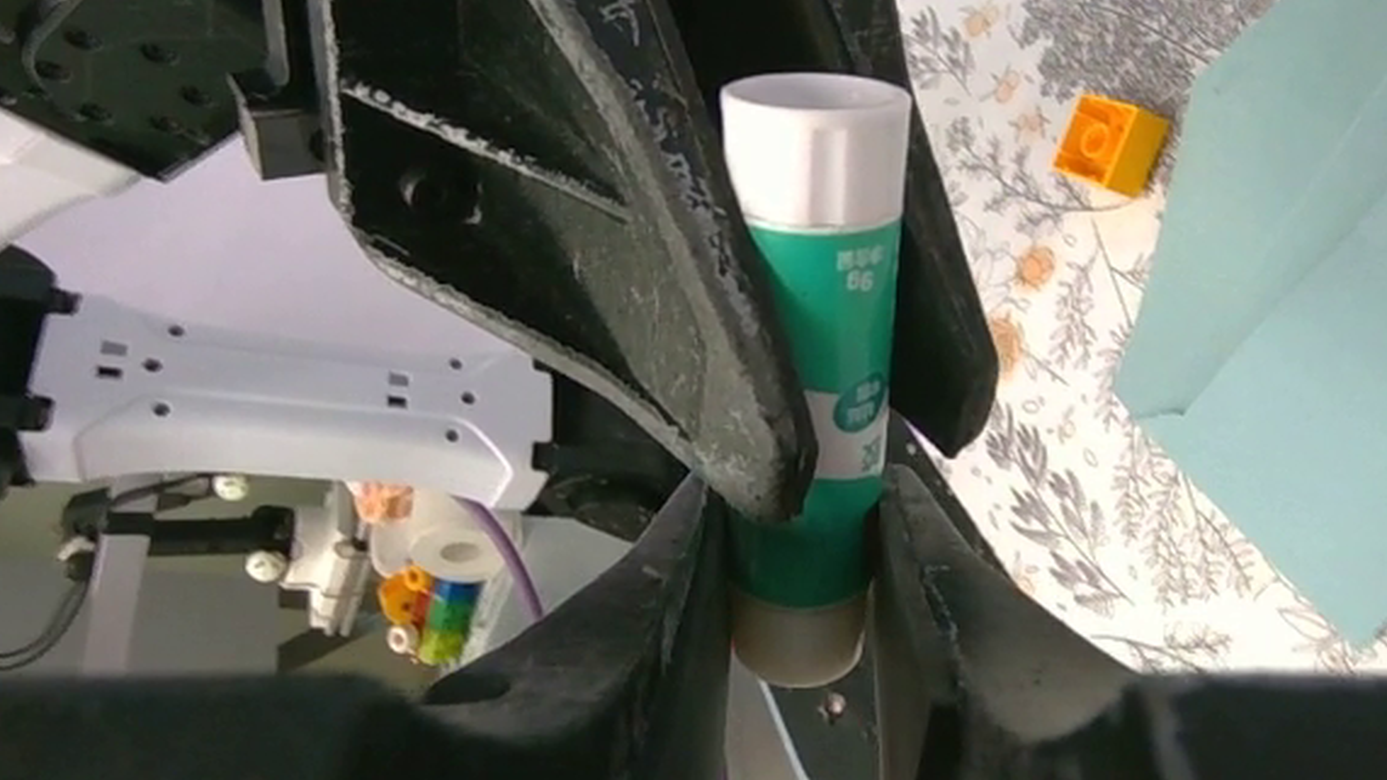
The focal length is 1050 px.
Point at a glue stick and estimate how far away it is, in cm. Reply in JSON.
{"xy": [810, 125], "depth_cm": 10.1}
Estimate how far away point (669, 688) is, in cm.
7.8
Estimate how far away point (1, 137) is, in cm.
24.3
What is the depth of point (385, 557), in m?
1.135
